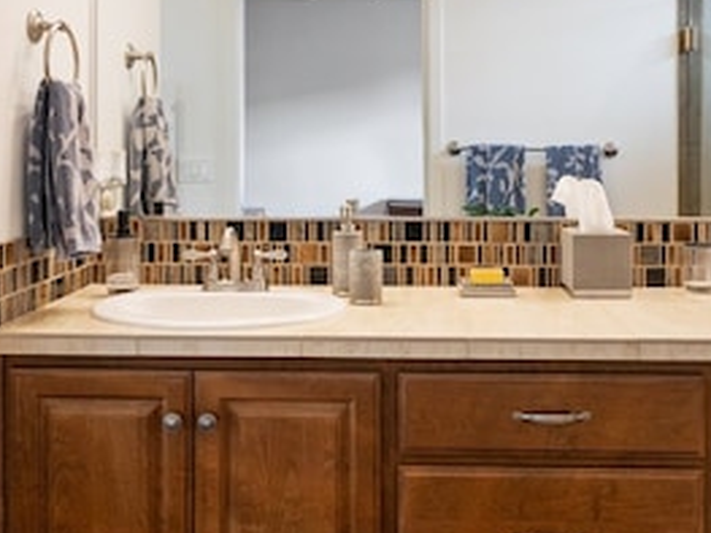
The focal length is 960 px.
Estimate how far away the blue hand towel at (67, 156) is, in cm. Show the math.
Edge pixels: (63, 79), (61, 256)
Actual size: about 36.4 cm
Size in pixels = sqrt((63 - 61)^2 + (256 - 79)^2) = 177 px
Depth = focal length * actual size / size in pixels = 960 * 36.4 / 177 = 197.4 cm
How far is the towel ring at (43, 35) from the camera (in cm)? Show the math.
Edge pixels: (39, 12), (75, 82)
Actual size: about 17.1 cm
Size in pixels = sqrt((75 - 39)^2 + (82 - 12)^2) = 79 px
Depth = focal length * actual size / size in pixels = 960 * 17.1 / 79 = 207.8 cm
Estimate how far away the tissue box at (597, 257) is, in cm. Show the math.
Edge pixels: (560, 262), (633, 262)
Actual size: about 17.1 cm
Size in pixels = 633 - 560 = 73 px
Depth = focal length * actual size / size in pixels = 960 * 17.1 / 73 = 224.9 cm
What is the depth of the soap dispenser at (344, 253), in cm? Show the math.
Edge pixels: (348, 199), (347, 296)
Actual size: about 23.0 cm
Size in pixels = sqrt((348 - 347)^2 + (296 - 199)^2) = 97 px
Depth = focal length * actual size / size in pixels = 960 * 23.0 / 97 = 227.6 cm
